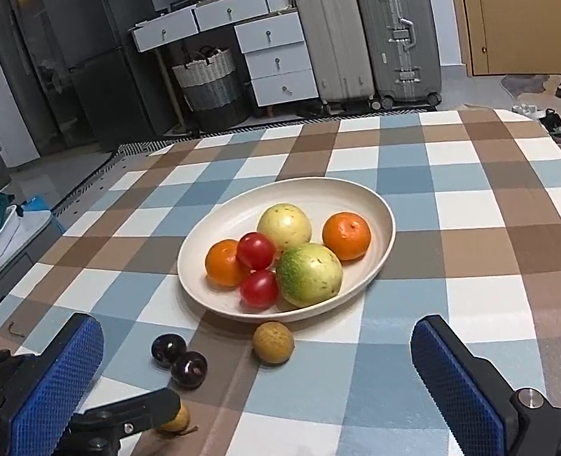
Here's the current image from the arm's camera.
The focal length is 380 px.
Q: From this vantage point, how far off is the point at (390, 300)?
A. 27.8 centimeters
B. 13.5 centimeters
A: A
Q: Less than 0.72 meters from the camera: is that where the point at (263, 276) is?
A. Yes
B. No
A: A
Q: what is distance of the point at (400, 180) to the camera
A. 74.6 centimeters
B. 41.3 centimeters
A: B
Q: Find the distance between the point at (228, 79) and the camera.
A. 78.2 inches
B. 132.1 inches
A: A
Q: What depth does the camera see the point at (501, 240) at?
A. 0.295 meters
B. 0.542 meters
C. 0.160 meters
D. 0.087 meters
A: A
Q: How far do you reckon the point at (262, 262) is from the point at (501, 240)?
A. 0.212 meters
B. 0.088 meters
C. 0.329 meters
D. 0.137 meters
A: A
